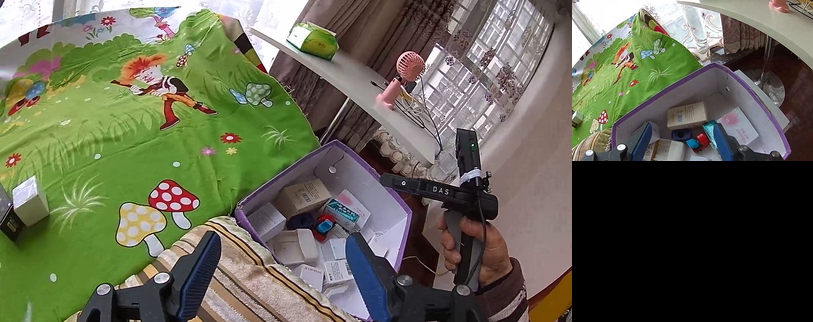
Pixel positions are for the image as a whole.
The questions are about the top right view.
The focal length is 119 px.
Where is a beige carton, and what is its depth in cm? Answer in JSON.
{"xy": [686, 114], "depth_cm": 26.9}
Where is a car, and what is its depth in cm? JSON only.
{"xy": [701, 142], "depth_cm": 24.9}
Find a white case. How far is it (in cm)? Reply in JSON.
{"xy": [671, 152], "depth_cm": 26.1}
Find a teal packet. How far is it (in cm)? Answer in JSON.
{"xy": [709, 127], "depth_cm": 24.6}
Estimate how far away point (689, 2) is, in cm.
36.5
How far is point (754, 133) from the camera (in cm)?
21.2
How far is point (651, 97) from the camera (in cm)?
25.7
